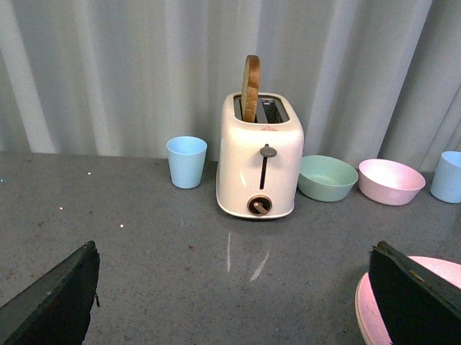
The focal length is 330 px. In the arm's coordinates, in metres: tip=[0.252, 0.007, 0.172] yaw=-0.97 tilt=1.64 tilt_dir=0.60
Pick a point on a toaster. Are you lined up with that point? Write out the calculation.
Toaster: at (261, 151)
Going straight down, the gripper lands: below the image
Error right in the image ≈ 0.077 m
Error up in the image ≈ 0.362 m
Image right, in the arm's axes = (cos(yaw), sin(yaw)) = (cos(-0.97), sin(-0.97)) = (0.565, -0.825)
Image up, in the arm's axes = (-sin(yaw), cos(yaw)) = (0.825, 0.565)
Move = error right · image right + error up · image up = 0.077 · (0.565, -0.825) + 0.362 · (0.825, 0.565) = (0.342, 0.141) m
Target = tip + move = (0.252, 0.007) + (0.342, 0.141) = (0.594, 0.148) m
Distance to move = √(0.342² + 0.141²) = 0.370 m
Lined up (within 0.02 m)? 0.370 ≥ 0.02, so no
